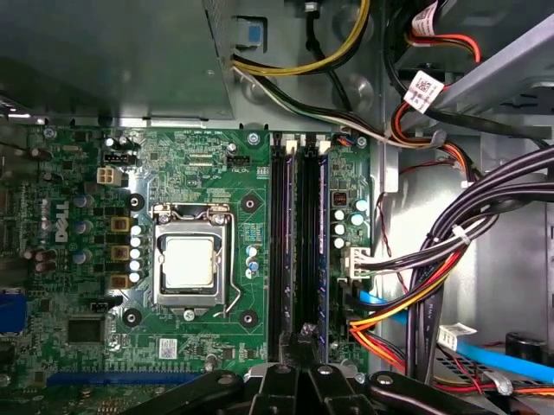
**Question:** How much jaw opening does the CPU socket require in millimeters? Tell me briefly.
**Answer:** The true width of the CPU socket is 46 mm.

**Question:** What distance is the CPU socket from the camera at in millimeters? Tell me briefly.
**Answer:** In camera coordinates, the CPU socket has a depth of 218 mm.

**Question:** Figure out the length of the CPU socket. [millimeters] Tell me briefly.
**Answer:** The actual length of the CPU socket is close to 67 mm.

